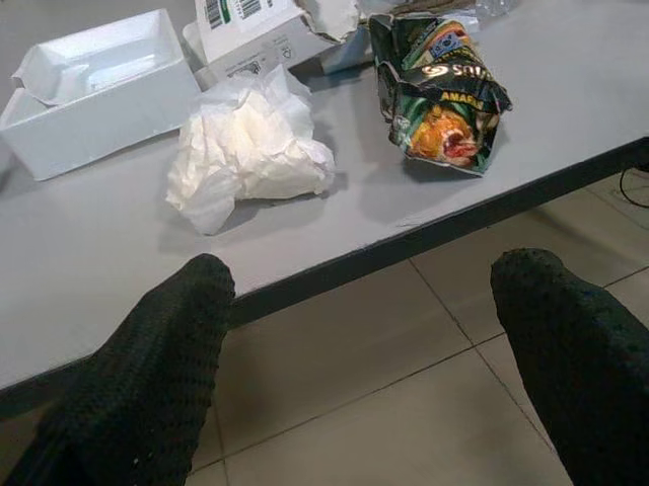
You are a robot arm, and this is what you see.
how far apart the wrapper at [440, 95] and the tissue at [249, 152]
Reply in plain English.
8.0 cm
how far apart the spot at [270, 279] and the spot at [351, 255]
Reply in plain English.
3.3 cm
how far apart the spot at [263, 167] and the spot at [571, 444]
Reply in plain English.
13.7 cm
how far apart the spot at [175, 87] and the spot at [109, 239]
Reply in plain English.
9.4 cm
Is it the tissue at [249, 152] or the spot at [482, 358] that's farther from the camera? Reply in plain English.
Farther: the spot at [482, 358]
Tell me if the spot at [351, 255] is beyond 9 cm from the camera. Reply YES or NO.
YES
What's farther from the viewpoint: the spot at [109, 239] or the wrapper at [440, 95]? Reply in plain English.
The farther one is the spot at [109, 239].
